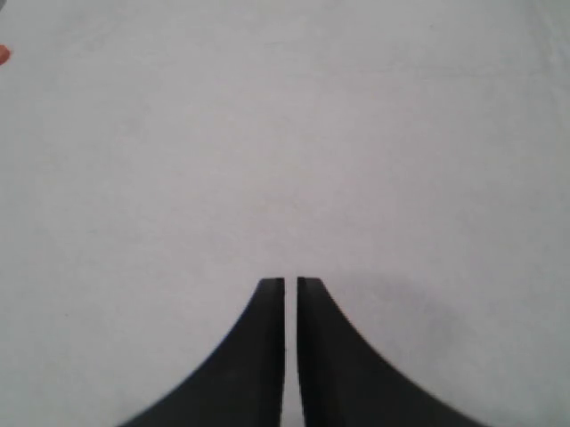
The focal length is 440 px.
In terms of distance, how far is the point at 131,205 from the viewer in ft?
0.853

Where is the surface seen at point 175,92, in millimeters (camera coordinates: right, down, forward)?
(-80, -74, 320)

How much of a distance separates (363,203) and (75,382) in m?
0.167

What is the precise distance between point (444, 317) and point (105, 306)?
16.5 cm

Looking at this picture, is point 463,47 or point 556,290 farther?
point 463,47

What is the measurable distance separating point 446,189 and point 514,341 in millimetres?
84

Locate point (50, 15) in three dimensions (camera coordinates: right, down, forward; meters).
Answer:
(-0.205, -0.156, 0.387)

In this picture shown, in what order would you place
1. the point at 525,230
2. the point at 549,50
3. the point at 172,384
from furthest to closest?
the point at 549,50 > the point at 525,230 > the point at 172,384

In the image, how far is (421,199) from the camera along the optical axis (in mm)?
244

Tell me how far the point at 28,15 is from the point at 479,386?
439 millimetres

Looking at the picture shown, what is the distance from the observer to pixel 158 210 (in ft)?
0.842

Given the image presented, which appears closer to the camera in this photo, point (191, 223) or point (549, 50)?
point (191, 223)

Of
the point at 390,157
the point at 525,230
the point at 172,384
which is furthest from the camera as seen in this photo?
the point at 390,157

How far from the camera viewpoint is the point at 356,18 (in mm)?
349

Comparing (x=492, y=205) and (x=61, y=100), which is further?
(x=61, y=100)

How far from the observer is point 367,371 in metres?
0.074

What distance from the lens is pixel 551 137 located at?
0.259 m

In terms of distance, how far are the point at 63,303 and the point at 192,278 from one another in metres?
0.065

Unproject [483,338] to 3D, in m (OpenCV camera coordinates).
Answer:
(0.088, 0.064, 0.197)

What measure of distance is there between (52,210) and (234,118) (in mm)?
125

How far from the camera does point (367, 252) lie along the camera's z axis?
0.745 feet

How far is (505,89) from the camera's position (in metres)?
0.282

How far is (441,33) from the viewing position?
317 mm
